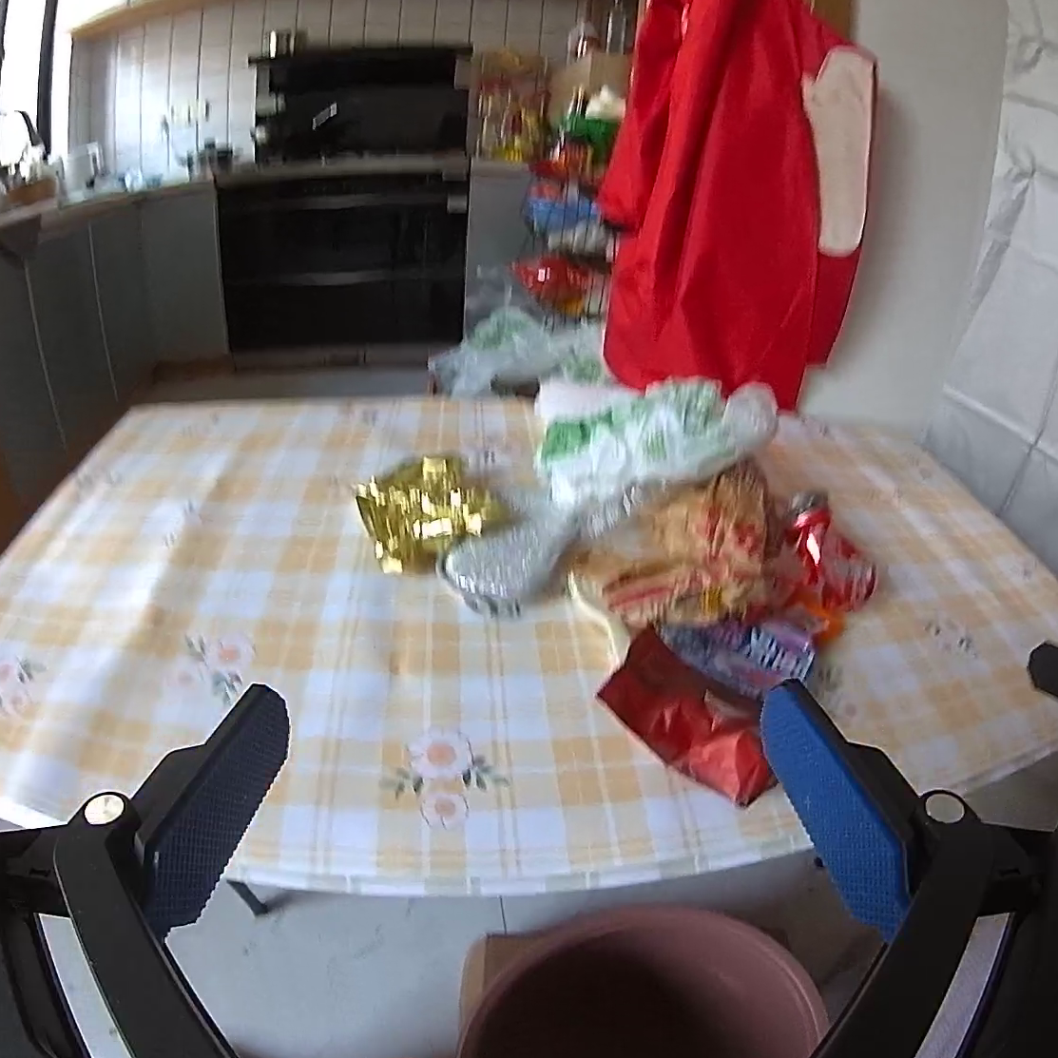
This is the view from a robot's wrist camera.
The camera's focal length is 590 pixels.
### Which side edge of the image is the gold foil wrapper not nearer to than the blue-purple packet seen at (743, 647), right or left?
right

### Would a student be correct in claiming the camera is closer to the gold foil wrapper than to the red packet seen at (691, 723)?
no

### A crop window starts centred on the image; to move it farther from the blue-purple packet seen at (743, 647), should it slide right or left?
left

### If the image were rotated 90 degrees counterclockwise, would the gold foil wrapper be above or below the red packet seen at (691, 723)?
below

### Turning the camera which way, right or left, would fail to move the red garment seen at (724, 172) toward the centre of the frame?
left

